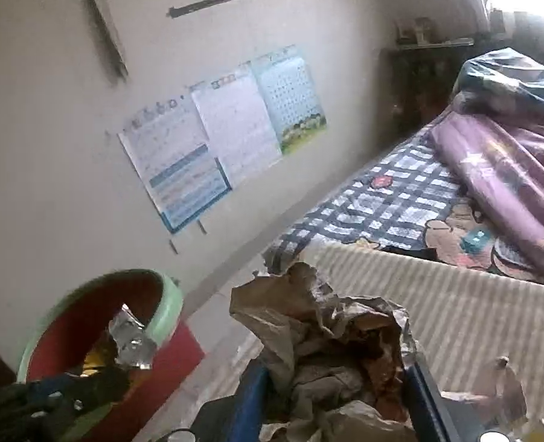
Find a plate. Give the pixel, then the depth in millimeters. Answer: not in the image
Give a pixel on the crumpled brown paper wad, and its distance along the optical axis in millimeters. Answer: column 336, row 356, 114 millimetres
